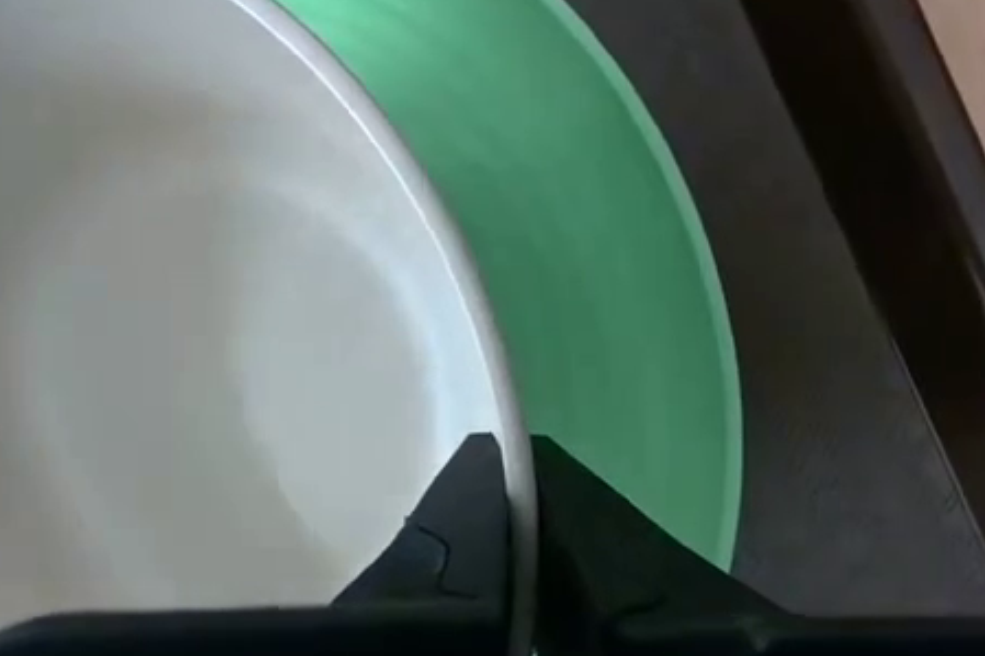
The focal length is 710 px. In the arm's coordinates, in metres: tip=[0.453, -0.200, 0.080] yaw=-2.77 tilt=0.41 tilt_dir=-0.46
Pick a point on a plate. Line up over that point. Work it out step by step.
Plate: pixel (494, 82)
Going straight down, the gripper lands at: (567, 429)
Gap right in the picture ≈ -0.011 m
Gap up in the picture ≈ 0.069 m
Picture right, in the arm's axes = (cos(yaw), sin(yaw)) = (cos(-2.77), sin(-2.77)) = (-0.932, -0.363)
Picture up, in the arm's axes = (-sin(yaw), cos(yaw)) = (0.363, -0.932)
Move = gap right × picture right + gap up × picture up = -0.011 × (-0.932, -0.363) + 0.069 × (0.363, -0.932) = (0.035, -0.060) m
Target = tip + move = (0.453, -0.200) + (0.035, -0.060) = (0.488, -0.260) m
Length of the move = √(0.035² + (-0.060)²) = 0.069 m
Lined up already (within 0.02 m)? 0.069 ≥ 0.02, so no
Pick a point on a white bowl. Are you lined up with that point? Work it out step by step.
White bowl: pixel (130, 369)
Going straight down, the gripper lands at: (567, 429)
Gap right in the picture ≈ -0.097 m
Gap up in the picture ≈ 0.012 m
Picture right, in the arm's axes = (cos(yaw), sin(yaw)) = (cos(-2.77), sin(-2.77)) = (-0.932, -0.363)
Picture up, in the arm's axes = (-sin(yaw), cos(yaw)) = (0.363, -0.932)
Move = gap right × picture right + gap up × picture up = -0.097 × (-0.932, -0.363) + 0.012 × (0.363, -0.932) = (0.095, 0.024) m
Target = tip + move = (0.453, -0.200) + (0.095, 0.024) = (0.548, -0.176) m
Length of the move = √(0.095² + 0.024²) = 0.098 m
Lined up (within 0.02 m)? 0.098 ≥ 0.02, so no
